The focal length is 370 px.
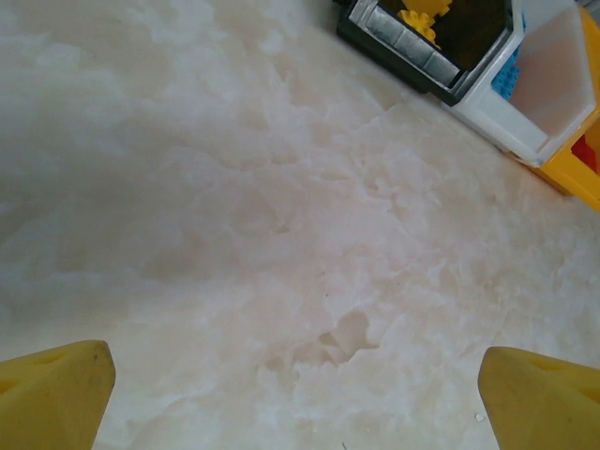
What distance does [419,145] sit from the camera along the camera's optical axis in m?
0.312

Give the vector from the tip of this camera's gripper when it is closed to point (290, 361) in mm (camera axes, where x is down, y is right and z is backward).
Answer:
(39, -3, -109)

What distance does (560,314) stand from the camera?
356 millimetres

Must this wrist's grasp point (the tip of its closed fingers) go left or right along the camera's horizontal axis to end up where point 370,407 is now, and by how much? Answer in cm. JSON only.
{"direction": "right", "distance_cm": 4.6}

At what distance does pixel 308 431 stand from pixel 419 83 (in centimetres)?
26.4

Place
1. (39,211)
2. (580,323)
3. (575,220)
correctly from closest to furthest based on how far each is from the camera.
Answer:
(39,211), (580,323), (575,220)

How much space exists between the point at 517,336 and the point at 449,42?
0.864 feet

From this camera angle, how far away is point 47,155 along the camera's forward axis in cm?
16.9

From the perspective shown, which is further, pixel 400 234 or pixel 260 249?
pixel 400 234

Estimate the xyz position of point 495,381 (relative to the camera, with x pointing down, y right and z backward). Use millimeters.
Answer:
(37, 48, -88)

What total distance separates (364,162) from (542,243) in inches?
9.32

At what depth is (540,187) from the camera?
40.4cm

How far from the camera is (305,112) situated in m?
0.256

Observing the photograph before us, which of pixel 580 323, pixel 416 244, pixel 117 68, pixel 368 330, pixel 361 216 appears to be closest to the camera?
pixel 117 68

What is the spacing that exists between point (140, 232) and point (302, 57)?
17.5 centimetres

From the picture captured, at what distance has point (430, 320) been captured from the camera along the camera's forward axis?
0.871 ft

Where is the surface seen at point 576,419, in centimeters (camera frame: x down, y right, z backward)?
(3.4, 4.9, -6.4)

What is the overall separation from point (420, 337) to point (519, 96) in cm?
29.9

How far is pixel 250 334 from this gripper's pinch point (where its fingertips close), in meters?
0.107

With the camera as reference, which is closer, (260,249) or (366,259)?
(260,249)

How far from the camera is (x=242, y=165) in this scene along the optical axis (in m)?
0.220

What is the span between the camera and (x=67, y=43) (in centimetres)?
18.6

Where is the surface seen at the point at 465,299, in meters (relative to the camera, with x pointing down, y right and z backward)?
(0.057, 0.136, -0.291)

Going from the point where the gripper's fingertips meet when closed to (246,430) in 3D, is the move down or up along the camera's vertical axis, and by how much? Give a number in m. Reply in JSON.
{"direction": "down", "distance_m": 0.066}

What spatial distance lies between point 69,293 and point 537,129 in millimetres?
385

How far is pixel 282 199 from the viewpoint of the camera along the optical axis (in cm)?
22.8

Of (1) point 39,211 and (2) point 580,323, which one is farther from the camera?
(2) point 580,323
